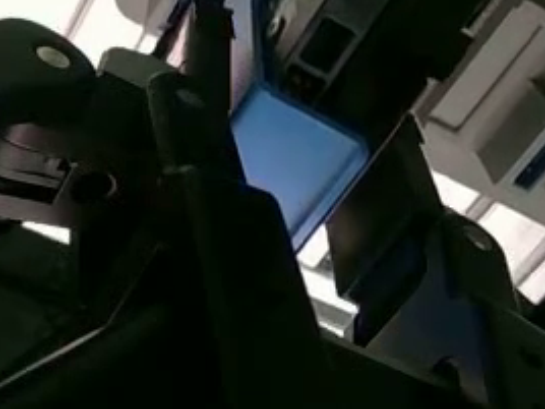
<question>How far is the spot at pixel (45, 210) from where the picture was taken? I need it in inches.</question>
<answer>about 4.3 in</answer>
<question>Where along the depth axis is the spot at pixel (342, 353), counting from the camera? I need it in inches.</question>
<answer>about 3.7 in</answer>
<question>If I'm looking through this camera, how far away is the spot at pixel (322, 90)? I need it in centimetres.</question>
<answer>about 12.6 cm</answer>
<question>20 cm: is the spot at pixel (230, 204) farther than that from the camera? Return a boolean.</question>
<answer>false</answer>
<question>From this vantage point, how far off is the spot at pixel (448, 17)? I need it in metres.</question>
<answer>about 0.121 m</answer>
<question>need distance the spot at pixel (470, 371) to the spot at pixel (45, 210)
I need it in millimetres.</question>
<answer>about 59 mm</answer>
